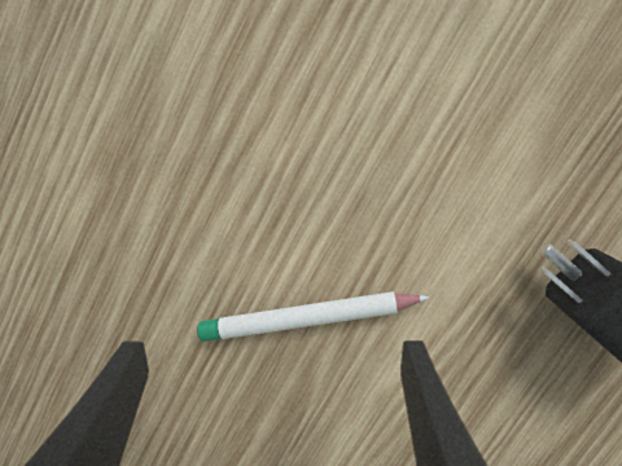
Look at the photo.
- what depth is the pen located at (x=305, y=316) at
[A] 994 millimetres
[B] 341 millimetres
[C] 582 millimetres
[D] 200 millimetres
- D
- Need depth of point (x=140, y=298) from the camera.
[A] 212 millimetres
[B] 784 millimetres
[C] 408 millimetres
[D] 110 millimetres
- A
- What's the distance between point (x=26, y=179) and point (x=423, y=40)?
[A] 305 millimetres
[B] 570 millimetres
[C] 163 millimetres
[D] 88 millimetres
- C
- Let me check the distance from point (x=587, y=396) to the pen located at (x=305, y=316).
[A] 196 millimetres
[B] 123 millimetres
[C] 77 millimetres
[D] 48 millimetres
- B
